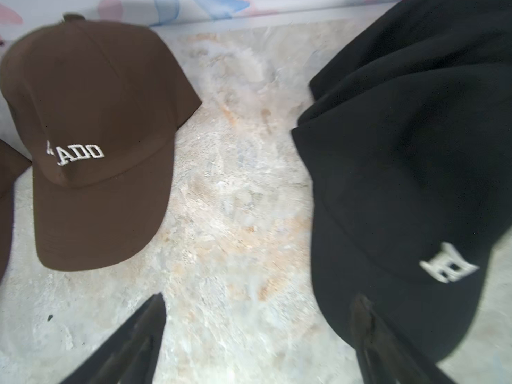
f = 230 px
If the robot turned its wrist camera as little as possible so that the brown cap at (99, 93) just slipped out of view, would it turn left or right?
Answer:
right
With the gripper at the image centre, which of its sides is more likely to bump the fabric at (448, 128), left or right?
Answer:
right
